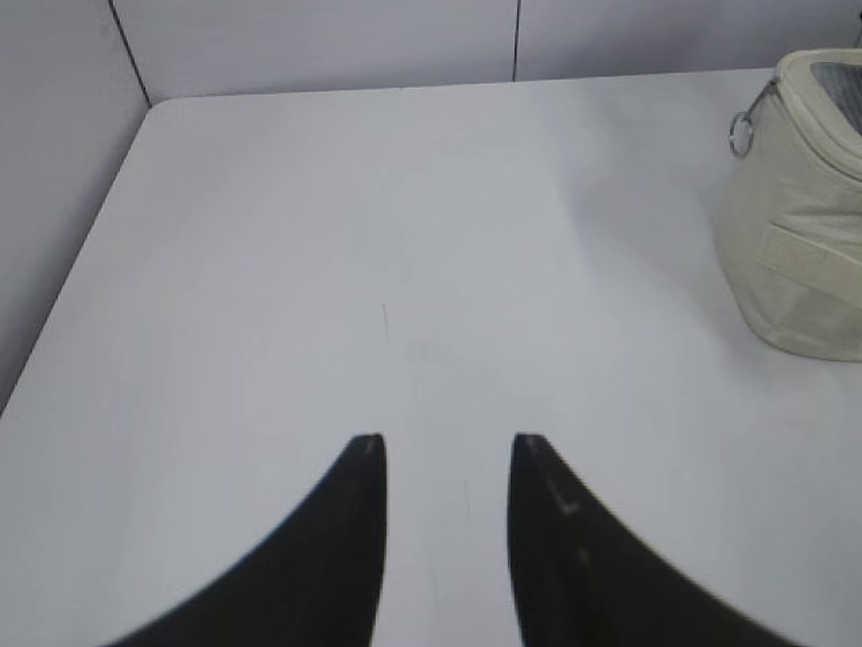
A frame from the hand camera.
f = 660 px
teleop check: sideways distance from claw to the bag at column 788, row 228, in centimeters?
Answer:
The side-to-side move that centers the gripper on the bag at column 788, row 228 is 21.3 cm to the right.
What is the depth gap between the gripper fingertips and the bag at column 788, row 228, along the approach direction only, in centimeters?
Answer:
In the gripper's forward direction, the gap from the tips to the bag at column 788, row 228 measures 29.7 cm.
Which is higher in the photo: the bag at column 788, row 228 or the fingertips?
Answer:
In the photo, the bag at column 788, row 228 appears higher than the fingertips.
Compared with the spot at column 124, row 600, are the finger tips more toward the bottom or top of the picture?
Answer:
The finger tips are closer to the top edge than the spot at column 124, row 600.
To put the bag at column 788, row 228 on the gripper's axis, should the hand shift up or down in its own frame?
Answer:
To aim directly at the bag at column 788, row 228, the end effector must shift, in its own frame, down.
